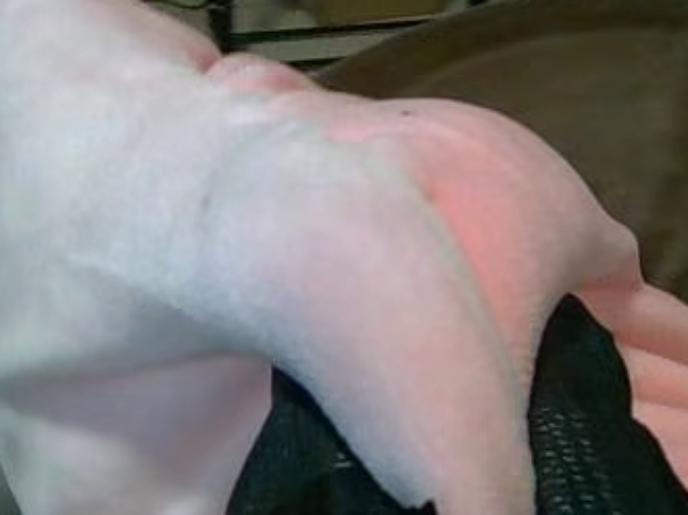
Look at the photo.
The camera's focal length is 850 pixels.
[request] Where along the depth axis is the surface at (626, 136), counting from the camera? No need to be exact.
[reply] 23 in
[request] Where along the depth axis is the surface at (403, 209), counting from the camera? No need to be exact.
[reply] 3 in
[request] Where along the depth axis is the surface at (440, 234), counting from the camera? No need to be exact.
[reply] 3 in
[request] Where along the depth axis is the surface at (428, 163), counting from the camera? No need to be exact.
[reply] 3 in
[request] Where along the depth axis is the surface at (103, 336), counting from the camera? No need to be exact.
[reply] 5 in
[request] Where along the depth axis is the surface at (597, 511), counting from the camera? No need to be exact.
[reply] 2 in
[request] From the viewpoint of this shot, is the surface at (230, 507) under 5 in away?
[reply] Yep
